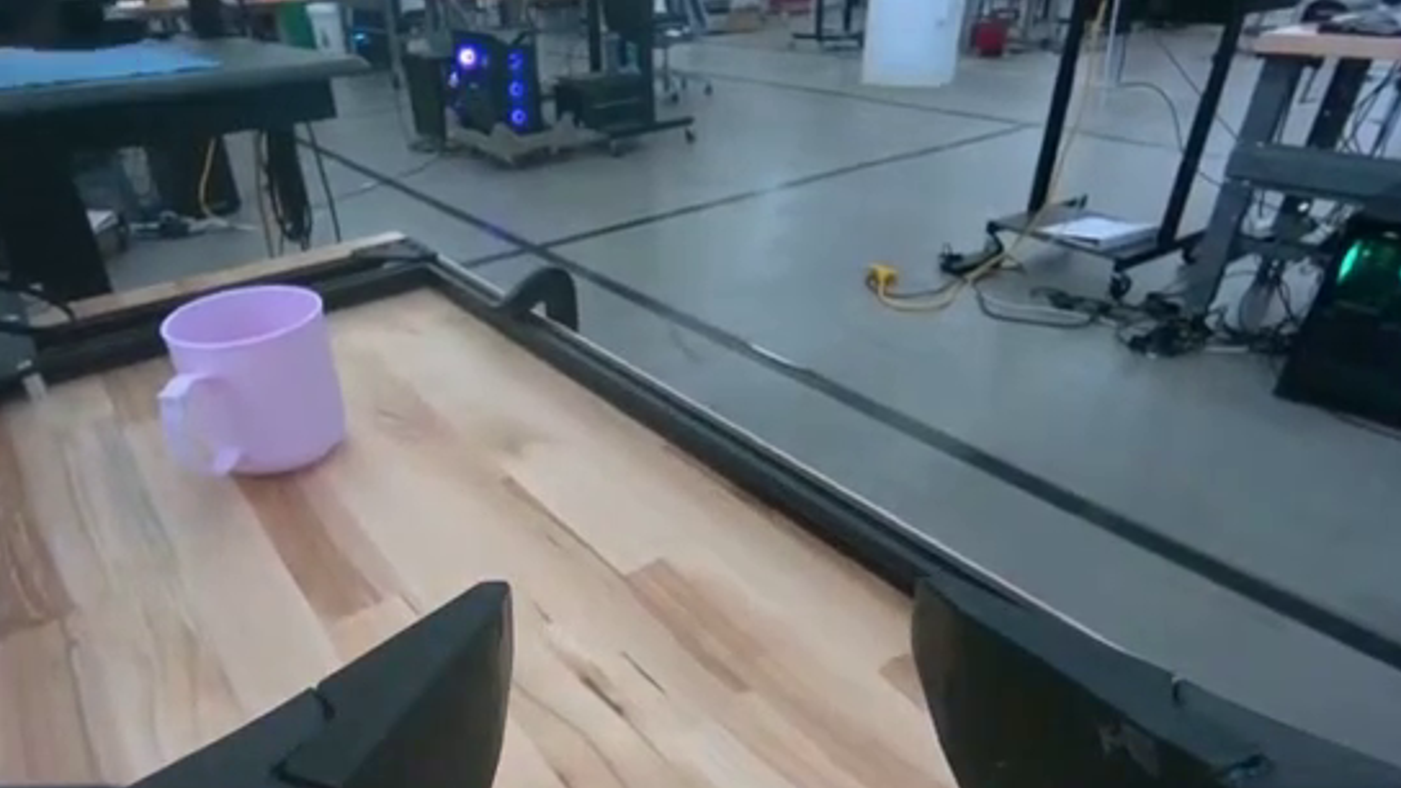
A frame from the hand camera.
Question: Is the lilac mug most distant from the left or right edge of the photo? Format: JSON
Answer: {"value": "right"}

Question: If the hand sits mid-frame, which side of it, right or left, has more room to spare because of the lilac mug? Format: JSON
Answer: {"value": "right"}

